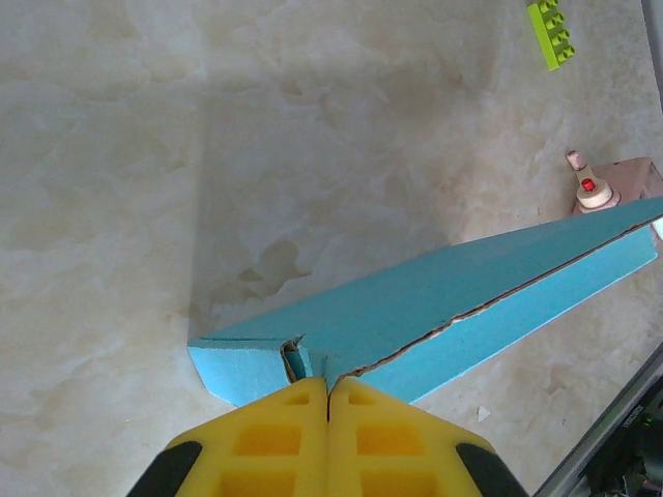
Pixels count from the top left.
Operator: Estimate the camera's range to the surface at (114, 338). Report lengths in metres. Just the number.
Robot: 0.193
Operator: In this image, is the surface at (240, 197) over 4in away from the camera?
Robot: yes
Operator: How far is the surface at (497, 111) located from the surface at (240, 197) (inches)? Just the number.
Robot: 9.8
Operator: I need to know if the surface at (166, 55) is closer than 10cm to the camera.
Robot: no
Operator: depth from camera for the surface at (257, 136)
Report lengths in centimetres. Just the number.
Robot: 23.5
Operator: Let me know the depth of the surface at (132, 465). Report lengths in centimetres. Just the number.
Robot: 19.5
